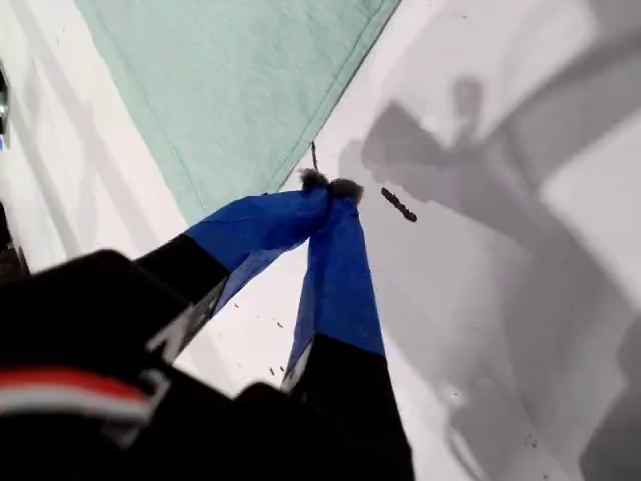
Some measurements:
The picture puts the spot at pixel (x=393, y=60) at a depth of 13.5 cm.
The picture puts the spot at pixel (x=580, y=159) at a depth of 10.8 cm.
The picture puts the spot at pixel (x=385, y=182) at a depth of 14.8 cm.
